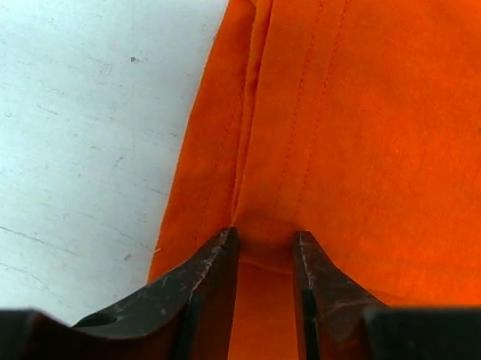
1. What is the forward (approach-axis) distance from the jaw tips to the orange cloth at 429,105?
3 centimeters along the approach axis.
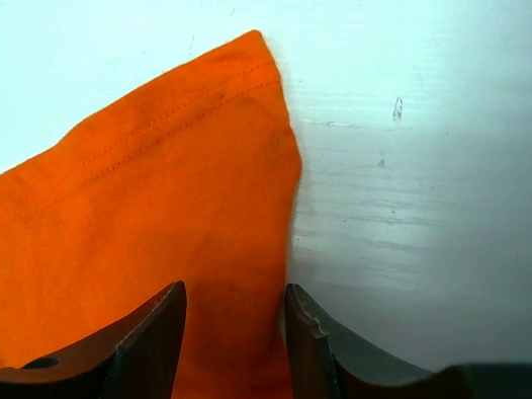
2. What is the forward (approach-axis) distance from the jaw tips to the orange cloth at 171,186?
3 centimeters along the approach axis.
